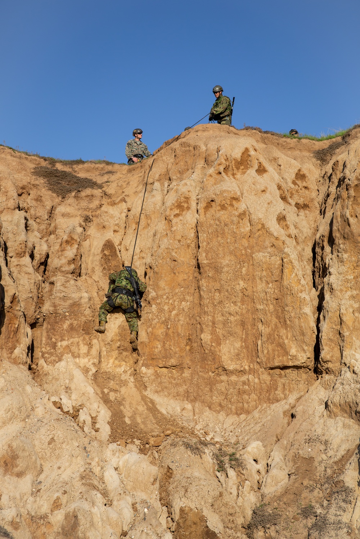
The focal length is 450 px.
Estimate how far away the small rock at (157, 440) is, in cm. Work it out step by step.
Opposite edges: (148, 441), (165, 436)
True span ≈ 37.3 cm
Span in the image = sqrt((165 - 148)^2 + (441 - 436)^2) = 18 px
Depth = focal length * true span / span in the image = 450 * 37.3 / 18 = 932.5 cm
